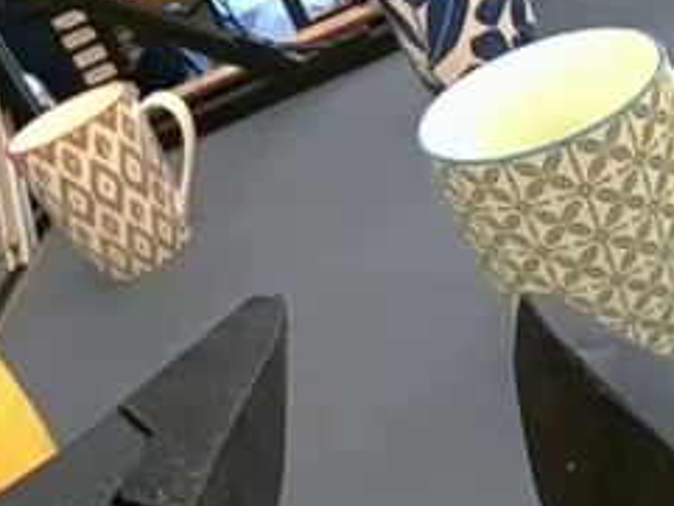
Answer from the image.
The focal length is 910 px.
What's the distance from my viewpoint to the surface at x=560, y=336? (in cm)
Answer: 9.2
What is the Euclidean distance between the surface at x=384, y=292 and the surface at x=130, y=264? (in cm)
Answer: 20.0
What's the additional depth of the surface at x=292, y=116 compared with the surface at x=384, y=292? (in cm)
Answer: 25.5
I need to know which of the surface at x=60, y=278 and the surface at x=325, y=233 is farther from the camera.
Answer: surface at x=60, y=278
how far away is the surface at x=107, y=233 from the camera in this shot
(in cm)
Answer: 55.2
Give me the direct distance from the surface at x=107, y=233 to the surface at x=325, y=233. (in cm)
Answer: 14.0
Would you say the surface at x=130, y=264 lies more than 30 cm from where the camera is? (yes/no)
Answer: Yes.
